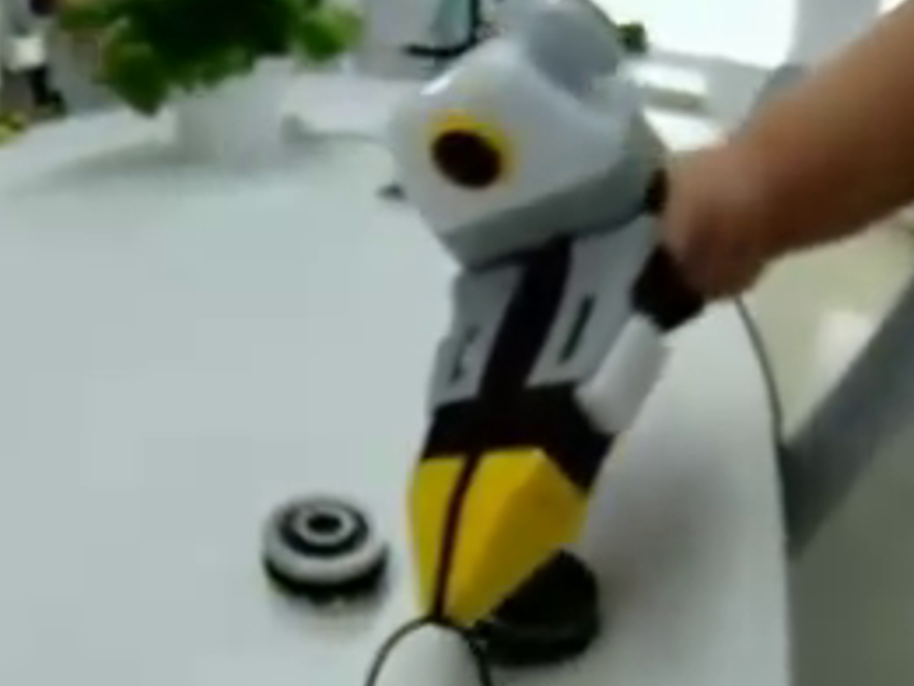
For a two-finger grasp, how wide is the wheel?
Answer: Around 1.6 inches, I'd say.
Need depth of the wheel from the camera.
Answer: 9.3 inches from the camera.
